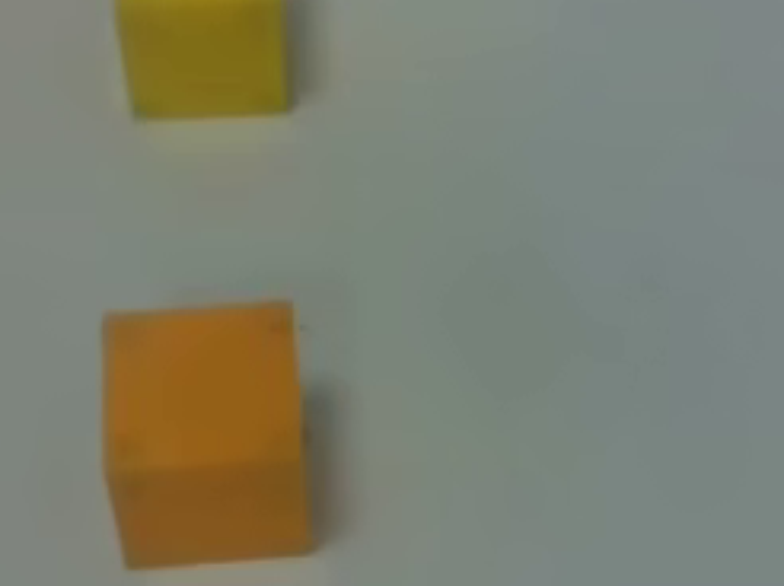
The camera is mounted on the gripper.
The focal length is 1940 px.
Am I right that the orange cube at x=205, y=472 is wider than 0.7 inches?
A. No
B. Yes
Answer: B. Yes
